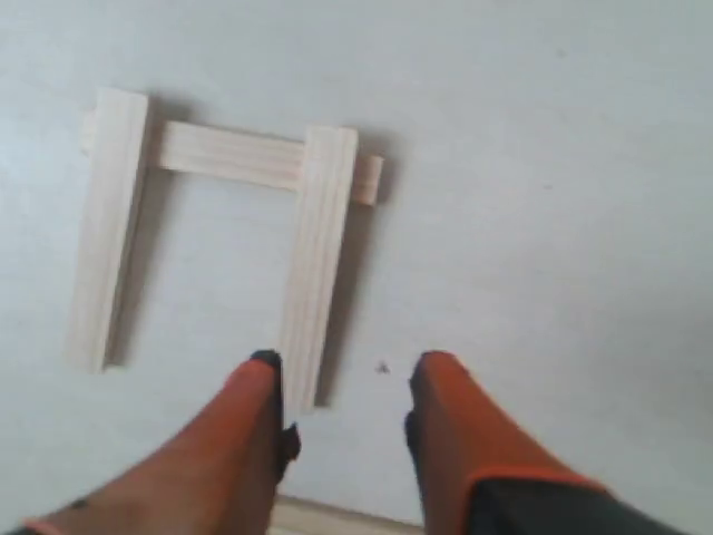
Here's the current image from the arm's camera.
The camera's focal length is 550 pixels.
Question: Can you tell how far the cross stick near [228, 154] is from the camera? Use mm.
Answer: about 191 mm

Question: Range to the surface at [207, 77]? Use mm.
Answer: about 192 mm

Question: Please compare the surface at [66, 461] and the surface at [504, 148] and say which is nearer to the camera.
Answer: the surface at [504, 148]

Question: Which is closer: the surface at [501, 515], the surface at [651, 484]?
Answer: the surface at [501, 515]

